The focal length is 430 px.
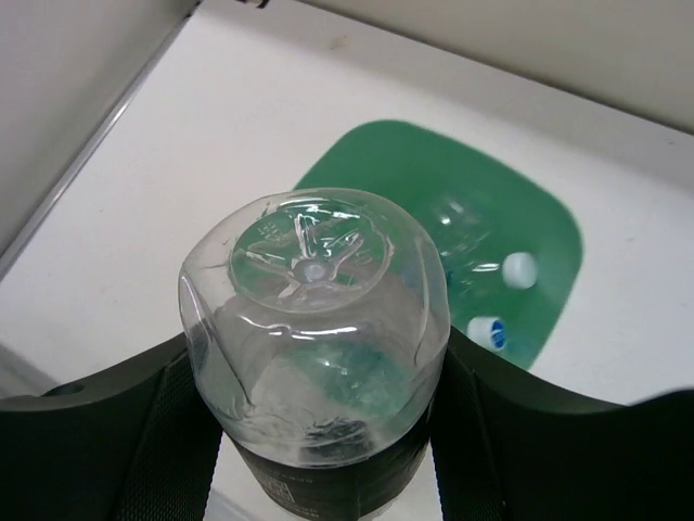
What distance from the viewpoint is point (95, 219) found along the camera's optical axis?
0.636m

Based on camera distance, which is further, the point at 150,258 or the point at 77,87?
the point at 77,87

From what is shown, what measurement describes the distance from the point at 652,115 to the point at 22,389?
94.4 cm

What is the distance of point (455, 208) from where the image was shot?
0.389m

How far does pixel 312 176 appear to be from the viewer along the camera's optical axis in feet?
1.085

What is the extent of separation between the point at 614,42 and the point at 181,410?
62.4cm

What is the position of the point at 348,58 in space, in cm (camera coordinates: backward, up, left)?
(-66.3, 32.8, -0.2)

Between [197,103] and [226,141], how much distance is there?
0.299ft

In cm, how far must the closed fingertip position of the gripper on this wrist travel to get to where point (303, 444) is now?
6.0

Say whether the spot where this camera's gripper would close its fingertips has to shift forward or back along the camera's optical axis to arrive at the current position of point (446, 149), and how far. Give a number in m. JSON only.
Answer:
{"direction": "forward", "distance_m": 0.183}

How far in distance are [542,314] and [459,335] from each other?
229mm

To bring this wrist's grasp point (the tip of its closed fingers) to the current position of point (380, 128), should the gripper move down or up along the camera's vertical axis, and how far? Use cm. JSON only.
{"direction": "up", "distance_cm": 12.6}

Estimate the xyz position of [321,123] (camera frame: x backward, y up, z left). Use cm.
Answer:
(-63.6, 21.6, 3.9)

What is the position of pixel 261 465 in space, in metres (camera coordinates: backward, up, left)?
(-0.098, -0.046, 0.020)

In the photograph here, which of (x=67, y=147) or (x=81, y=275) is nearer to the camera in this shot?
(x=81, y=275)

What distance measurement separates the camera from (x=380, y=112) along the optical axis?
0.631 metres

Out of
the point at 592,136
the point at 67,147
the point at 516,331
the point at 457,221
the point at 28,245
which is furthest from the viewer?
the point at 67,147

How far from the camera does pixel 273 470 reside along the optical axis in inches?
3.84

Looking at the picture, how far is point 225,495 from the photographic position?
20.18 inches

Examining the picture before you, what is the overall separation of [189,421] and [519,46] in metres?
0.647

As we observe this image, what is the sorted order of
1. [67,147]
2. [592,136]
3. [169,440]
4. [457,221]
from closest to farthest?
[169,440] → [457,221] → [592,136] → [67,147]

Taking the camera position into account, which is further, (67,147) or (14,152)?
(67,147)

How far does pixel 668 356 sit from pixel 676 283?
0.092m

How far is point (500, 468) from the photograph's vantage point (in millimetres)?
68

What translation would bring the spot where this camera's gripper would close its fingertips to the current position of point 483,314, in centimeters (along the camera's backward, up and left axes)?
(-24.4, -2.7, -13.2)

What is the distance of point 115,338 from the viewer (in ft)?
1.909

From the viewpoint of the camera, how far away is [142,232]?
0.621m
